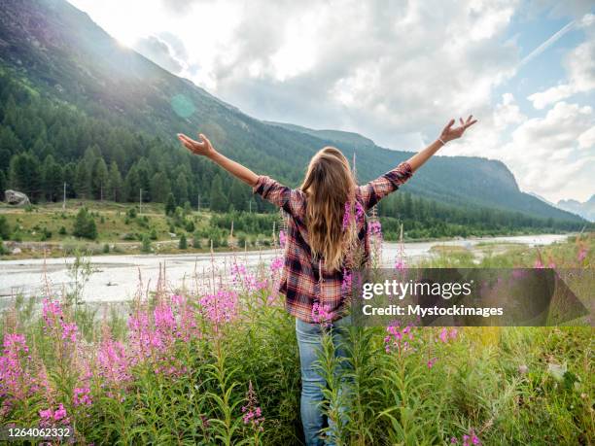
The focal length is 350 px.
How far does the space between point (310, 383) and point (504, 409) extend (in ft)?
5.42

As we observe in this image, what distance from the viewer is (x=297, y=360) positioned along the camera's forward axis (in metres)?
3.51

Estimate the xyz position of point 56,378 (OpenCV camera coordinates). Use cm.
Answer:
(-193, 125, 282)

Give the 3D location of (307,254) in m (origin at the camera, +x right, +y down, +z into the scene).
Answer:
(0.09, 0.27, 3.07)

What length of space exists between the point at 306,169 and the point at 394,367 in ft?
6.12

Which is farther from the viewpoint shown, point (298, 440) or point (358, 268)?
point (298, 440)

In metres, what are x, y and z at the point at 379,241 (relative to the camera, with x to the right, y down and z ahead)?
(0.70, 0.16, 3.01)

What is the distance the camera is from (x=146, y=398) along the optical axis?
9.11 ft

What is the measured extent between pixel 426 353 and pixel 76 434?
9.52 ft

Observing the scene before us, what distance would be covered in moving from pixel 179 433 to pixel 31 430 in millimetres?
1097

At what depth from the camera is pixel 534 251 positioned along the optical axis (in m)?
13.0

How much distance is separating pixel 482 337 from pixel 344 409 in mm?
3326

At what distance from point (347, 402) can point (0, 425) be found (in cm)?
279

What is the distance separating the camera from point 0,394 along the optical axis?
9.91 ft

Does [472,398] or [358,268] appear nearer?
[358,268]

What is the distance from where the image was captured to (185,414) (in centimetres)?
308

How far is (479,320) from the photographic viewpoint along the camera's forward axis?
6.02 metres

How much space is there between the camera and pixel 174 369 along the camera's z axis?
3.06m

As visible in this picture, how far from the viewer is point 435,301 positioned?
3.95m

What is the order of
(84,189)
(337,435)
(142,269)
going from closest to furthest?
(337,435) → (142,269) → (84,189)

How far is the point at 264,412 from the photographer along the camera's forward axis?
338 cm

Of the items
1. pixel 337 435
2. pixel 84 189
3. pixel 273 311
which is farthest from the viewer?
pixel 84 189

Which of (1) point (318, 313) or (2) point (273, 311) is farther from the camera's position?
(2) point (273, 311)
